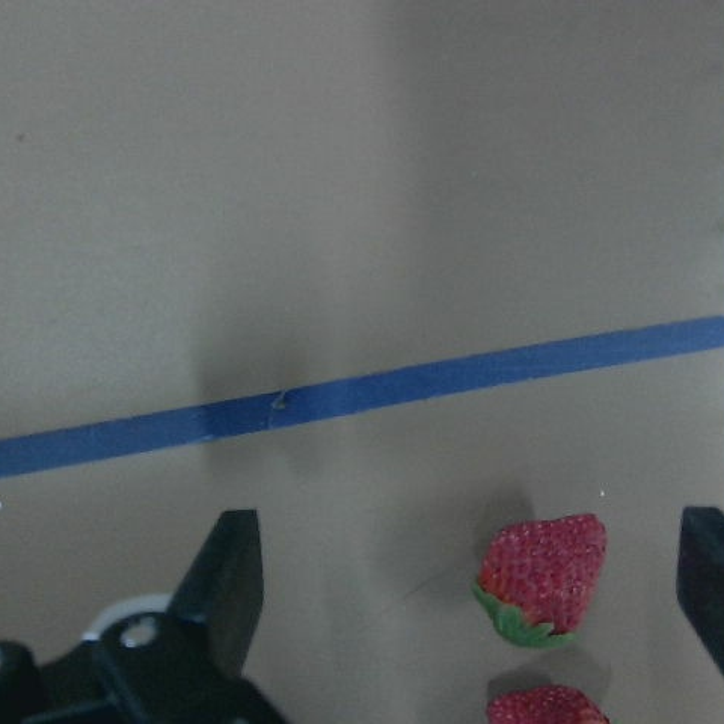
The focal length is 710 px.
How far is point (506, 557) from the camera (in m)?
0.186
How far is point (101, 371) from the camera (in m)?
0.173
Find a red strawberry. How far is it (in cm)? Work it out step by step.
Location: (542, 564)
Endpoints: (514, 641), (559, 520)
Apparent span = sqrt((559 - 514)**2 + (641 - 520)**2) = 129 px
Physical span ~ 3.4 cm
Distance from the camera = focal length * physical span / apparent span = 710 * 3.4 / 129 = 18.7 cm
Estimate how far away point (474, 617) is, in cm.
21.0
